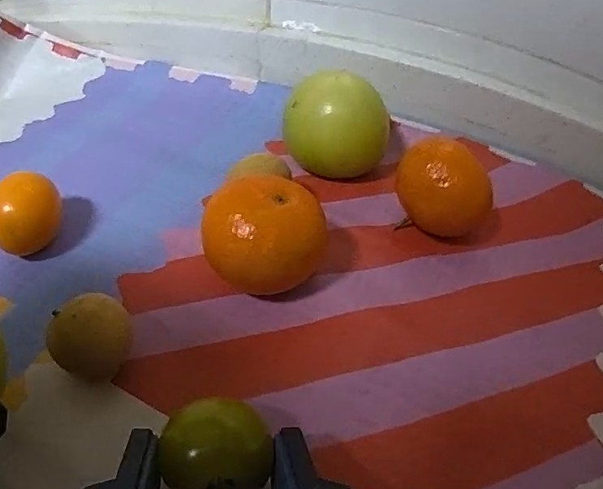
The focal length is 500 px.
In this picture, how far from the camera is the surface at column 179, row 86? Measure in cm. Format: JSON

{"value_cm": 28.6}

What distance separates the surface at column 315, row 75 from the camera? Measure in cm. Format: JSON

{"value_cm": 21.6}

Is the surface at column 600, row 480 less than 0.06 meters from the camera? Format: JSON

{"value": false}

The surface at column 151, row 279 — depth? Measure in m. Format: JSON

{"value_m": 0.175}

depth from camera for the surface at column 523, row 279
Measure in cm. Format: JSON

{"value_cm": 18.4}

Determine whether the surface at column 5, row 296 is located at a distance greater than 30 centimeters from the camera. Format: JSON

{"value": false}

